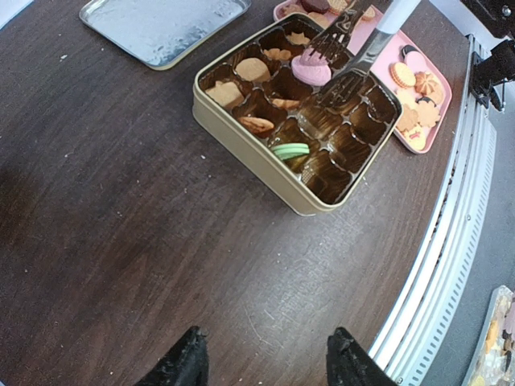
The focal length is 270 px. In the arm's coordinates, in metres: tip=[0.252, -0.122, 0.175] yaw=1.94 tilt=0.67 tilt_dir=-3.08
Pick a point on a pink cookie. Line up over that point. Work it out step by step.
Pink cookie: at (310, 71)
Spot straight below the gripper: (227, 290)
Offset right in the image: about 0.071 m
Offset up in the image: about 0.217 m
Image right, in the arm's axes = (cos(yaw), sin(yaw)) = (cos(1.94), sin(1.94)) = (-0.361, 0.933)
Image up, in the arm's axes = (-sin(yaw), cos(yaw)) = (-0.933, -0.361)
Move = offset right * image right + offset up * image up = 0.071 * (-0.361, 0.933) + 0.217 * (-0.933, -0.361) = (-0.228, -0.012) m
Target = tip + move = (0.252, -0.122) + (-0.228, -0.012) = (0.024, -0.134) m
Distance to move = sqrt((-0.228)^2 + (-0.012)^2) = 0.228 m
Lined up to begin with (within 0.02 m)? 0.228 >= 0.02, so no
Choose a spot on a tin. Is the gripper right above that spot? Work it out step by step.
Tin: at (241, 153)
Spot straight below the gripper: (227, 290)
Offset right in the image: about 0.009 m
Offset up in the image: about 0.133 m
Image right, in the arm's axes = (cos(yaw), sin(yaw)) = (cos(1.94), sin(1.94)) = (-0.361, 0.933)
Image up, in the arm's axes = (-sin(yaw), cos(yaw)) = (-0.933, -0.361)
Move = offset right * image right + offset up * image up = 0.009 * (-0.361, 0.933) + 0.133 * (-0.933, -0.361) = (-0.127, -0.040) m
Target = tip + move = (0.252, -0.122) + (-0.127, -0.040) = (0.125, -0.162) m
Distance to move = sqrt((-0.127)^2 + (-0.040)^2) = 0.133 m
Lined up (within 0.02 m)? 0.133 >= 0.02, so no
